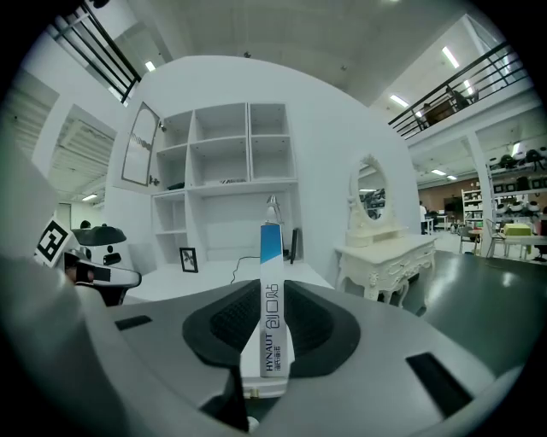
For this image, determine the depth of pixel x=252, y=107. Round it.
Answer:
About 77 cm
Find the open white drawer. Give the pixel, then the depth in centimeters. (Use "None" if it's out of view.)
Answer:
None
Seen from the camera, which is farther off, the slim white-and-blue cardboard box or pixel x=328, y=188? (Use "None" if it's out of view.)
Answer:
Pixel x=328, y=188
